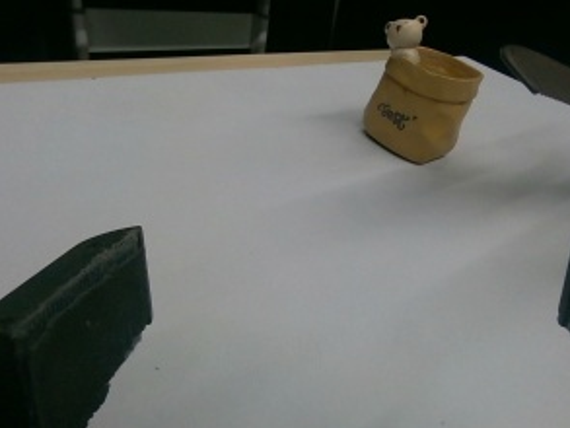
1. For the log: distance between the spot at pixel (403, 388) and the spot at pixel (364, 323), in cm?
The distance is about 3.7 centimeters.
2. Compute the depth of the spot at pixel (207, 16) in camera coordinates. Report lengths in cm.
The camera is 174.5 centimeters from the spot at pixel (207, 16).
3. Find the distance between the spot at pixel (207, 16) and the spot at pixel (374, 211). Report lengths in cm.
That's roughly 170.2 centimeters.
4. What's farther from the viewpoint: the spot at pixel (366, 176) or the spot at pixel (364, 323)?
The spot at pixel (366, 176) is further away.
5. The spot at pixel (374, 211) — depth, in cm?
I'd say 29.3 centimeters.
